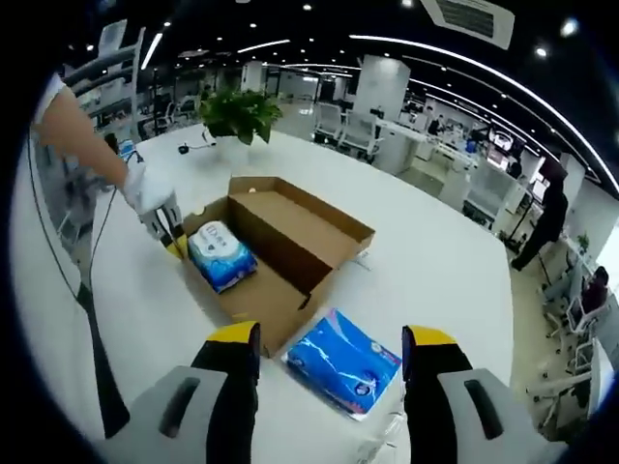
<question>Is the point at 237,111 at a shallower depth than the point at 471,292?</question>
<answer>no</answer>
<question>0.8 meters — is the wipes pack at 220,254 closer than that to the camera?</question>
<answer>yes</answer>
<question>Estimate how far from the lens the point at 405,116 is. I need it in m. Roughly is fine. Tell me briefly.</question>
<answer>That's 4.53 meters.</answer>
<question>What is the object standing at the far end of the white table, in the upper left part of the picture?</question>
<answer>A leafy green plant</answer>
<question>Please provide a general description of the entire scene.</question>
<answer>The photo shows a white table in a large open office, with an open cardboard box, two mainly blue packages and a leafy green plant on it. A gripper with yellow tips is visible at the bottom edge, and an arm reaches in from the left with a device near the box. Desks, chairs and several people can be seen in the background beneath a dark ceiling with bright lights.</answer>
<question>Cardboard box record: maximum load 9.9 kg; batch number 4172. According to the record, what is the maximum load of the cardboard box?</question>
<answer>The maximum load of the cardboard box is 9.9 kg.</answer>
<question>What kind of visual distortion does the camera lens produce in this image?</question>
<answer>Wide-angle, fisheye-like distortion</answer>
